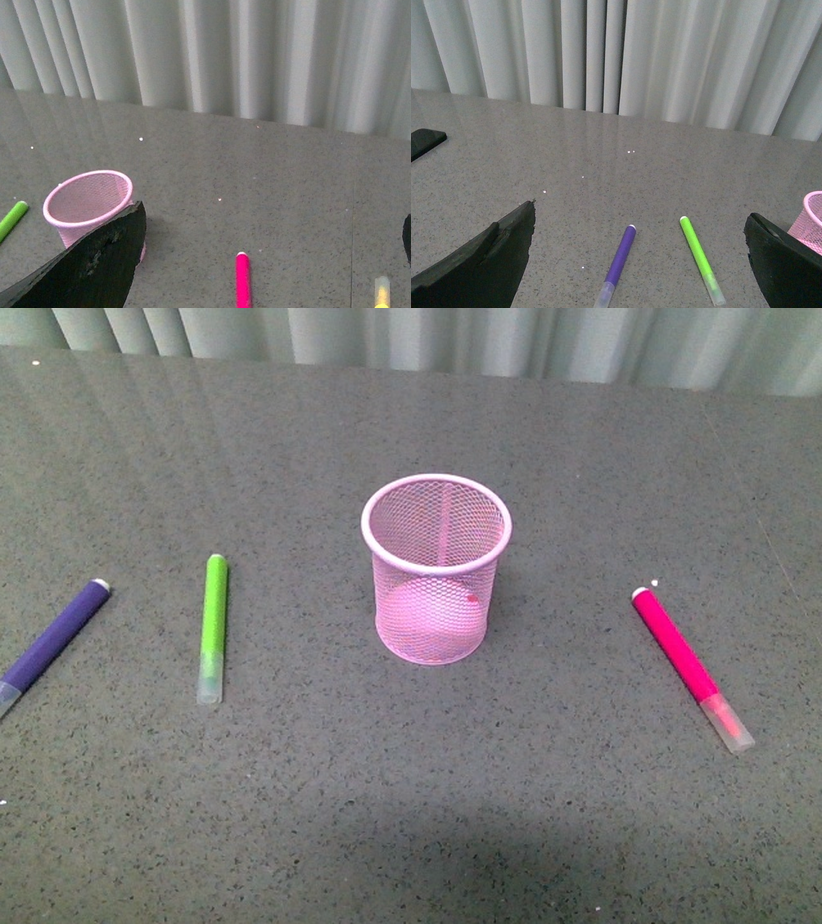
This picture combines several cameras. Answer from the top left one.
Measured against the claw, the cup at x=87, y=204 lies left.
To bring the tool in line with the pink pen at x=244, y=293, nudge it left.
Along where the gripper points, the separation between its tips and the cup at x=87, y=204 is 22.1cm.
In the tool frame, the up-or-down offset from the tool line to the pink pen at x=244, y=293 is 23.4cm down.
